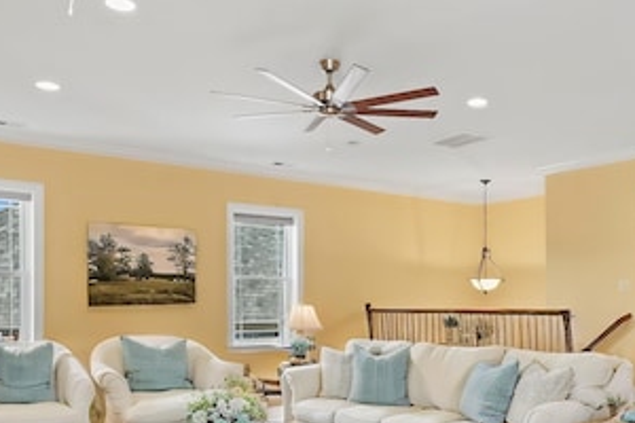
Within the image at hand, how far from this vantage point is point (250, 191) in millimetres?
8374

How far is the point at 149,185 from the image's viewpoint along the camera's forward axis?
25.4ft

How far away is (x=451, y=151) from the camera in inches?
293

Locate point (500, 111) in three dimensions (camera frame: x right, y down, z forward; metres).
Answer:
(1.62, -0.87, 5.84)

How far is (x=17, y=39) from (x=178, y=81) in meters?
1.08

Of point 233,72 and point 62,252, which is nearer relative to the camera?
point 233,72

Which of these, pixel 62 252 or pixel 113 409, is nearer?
pixel 113 409

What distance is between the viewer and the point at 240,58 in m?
4.80

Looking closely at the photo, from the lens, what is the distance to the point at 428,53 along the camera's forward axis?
457cm

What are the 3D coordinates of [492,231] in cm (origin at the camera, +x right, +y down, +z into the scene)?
(282, 33, 1047)

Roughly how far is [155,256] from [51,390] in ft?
8.83

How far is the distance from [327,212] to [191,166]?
1.88 m

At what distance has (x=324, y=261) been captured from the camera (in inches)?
348

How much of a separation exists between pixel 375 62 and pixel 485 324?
3638 millimetres

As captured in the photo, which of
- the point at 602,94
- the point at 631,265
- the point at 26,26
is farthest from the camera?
the point at 631,265

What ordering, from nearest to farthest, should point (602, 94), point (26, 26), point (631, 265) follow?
1. point (26, 26)
2. point (602, 94)
3. point (631, 265)

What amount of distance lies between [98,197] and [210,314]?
173 centimetres

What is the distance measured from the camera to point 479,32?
419 cm

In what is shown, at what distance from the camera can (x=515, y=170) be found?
8367 mm

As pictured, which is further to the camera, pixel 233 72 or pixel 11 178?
pixel 11 178

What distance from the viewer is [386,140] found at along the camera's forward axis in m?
7.09

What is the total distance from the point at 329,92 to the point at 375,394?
205cm

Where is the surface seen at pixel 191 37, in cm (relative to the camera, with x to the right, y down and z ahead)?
(-74, -105, 447)
